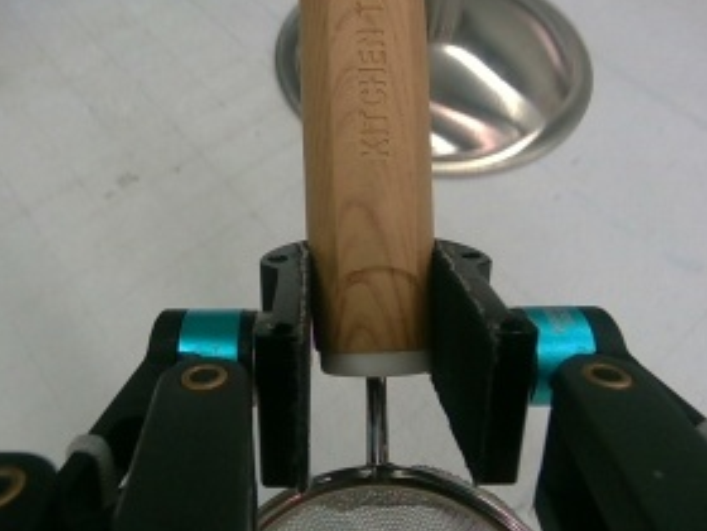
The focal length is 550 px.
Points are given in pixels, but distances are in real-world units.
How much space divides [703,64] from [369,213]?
0.249 meters

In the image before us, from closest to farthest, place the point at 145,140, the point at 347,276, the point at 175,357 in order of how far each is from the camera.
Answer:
the point at 175,357 → the point at 347,276 → the point at 145,140

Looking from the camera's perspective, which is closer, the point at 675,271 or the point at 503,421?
the point at 503,421

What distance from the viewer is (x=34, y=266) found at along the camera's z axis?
19.9cm

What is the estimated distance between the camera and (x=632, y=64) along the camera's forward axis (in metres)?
0.267

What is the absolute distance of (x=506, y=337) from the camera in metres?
0.073

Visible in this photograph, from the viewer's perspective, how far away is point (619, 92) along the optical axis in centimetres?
25.7

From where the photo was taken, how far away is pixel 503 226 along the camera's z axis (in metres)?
0.217

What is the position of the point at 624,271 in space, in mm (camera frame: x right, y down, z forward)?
(99, 2, 208)

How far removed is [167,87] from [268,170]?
0.232 ft

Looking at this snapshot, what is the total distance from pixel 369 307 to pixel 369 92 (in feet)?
0.126

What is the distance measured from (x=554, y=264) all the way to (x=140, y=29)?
22.6 centimetres

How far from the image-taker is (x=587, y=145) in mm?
240

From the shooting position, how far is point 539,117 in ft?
0.778

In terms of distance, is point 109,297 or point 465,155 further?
point 465,155

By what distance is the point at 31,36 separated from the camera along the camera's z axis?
265 millimetres

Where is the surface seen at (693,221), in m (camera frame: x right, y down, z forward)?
(0.131, -0.017, 0.222)

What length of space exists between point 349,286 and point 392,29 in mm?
48

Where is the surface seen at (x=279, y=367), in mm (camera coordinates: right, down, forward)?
(-10, 14, 73)

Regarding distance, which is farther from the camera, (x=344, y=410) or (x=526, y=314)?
(x=344, y=410)

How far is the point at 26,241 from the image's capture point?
0.671ft

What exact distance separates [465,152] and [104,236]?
0.147 m

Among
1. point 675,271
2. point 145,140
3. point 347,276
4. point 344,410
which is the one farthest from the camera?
point 145,140
